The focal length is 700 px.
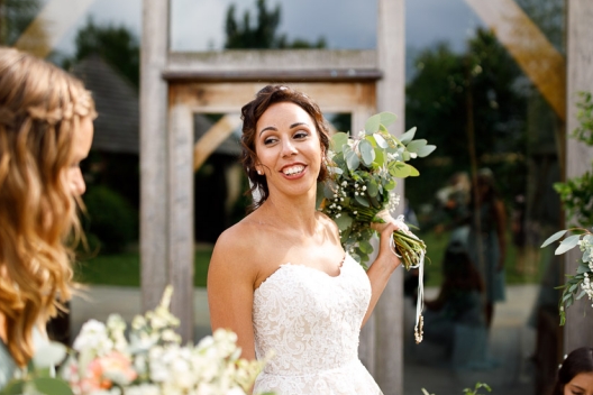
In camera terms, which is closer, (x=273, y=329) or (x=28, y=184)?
(x=28, y=184)

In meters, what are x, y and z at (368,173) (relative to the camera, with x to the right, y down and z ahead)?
(0.29, -0.10, 2.81)

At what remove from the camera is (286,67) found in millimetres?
4328

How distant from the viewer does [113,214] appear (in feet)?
15.8

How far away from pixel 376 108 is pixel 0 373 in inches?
119

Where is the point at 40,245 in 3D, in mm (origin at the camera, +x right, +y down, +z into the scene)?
(-579, 109, 1607)

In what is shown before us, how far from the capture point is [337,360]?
8.14 feet

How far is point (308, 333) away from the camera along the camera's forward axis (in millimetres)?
2412

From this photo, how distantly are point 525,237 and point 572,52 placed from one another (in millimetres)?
1193

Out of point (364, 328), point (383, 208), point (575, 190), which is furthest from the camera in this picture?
point (364, 328)

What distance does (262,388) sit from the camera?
2439mm

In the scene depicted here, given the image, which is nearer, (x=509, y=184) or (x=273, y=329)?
(x=273, y=329)

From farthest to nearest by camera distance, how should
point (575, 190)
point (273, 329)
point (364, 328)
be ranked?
point (364, 328) > point (575, 190) > point (273, 329)

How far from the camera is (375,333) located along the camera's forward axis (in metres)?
4.24

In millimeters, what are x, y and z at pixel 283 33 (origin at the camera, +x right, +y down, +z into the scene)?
(-80, -1040, 4417)

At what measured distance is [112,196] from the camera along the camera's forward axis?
15.9 feet

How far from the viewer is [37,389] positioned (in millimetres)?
1432

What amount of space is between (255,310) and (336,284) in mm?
303

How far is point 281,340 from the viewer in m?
2.41

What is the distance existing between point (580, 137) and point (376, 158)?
4.36ft

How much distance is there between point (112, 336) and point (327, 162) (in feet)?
4.64

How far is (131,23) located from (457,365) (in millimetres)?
3094
